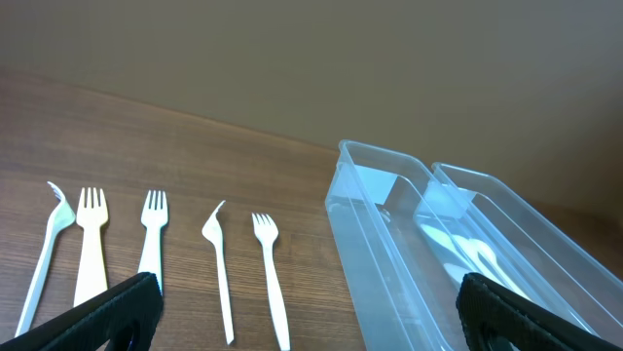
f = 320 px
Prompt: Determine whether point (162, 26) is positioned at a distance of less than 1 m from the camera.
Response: yes

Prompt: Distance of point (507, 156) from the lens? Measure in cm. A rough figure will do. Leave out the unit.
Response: 71

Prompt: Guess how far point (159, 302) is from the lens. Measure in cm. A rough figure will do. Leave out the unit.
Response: 10

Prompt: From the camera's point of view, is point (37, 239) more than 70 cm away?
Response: no

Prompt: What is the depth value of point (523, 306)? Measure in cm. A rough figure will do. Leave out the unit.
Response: 7

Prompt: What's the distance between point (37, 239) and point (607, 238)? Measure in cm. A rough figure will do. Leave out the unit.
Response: 105

